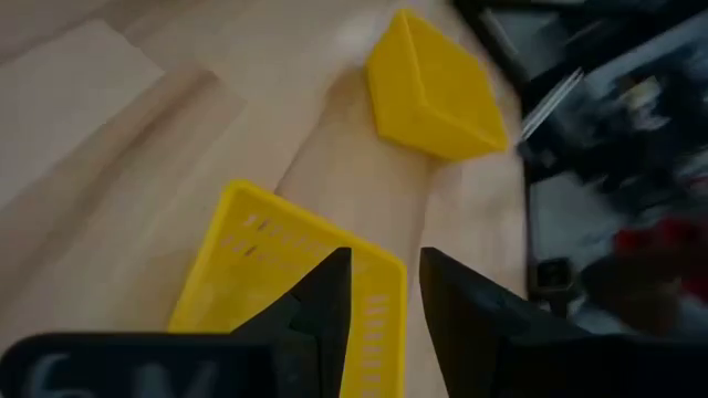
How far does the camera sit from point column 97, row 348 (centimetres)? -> 3.3 centimetres
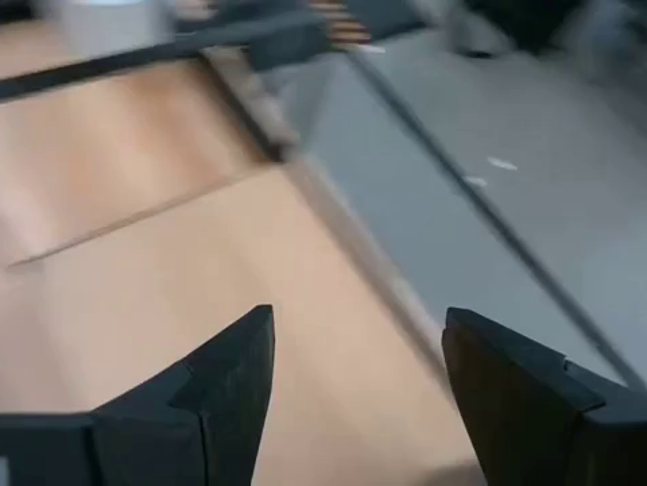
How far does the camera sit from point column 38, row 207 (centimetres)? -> 34.2 centimetres
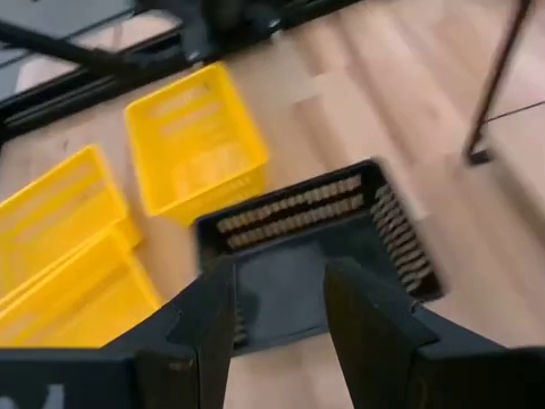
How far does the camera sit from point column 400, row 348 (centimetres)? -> 6.5 centimetres
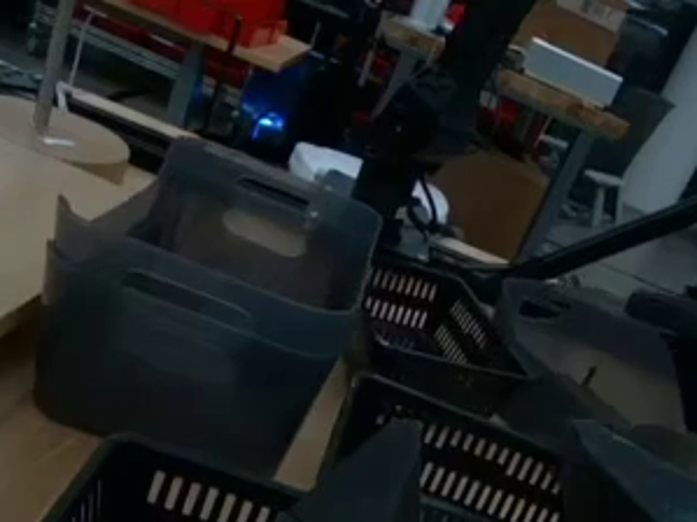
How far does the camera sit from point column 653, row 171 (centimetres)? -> 403.5 centimetres
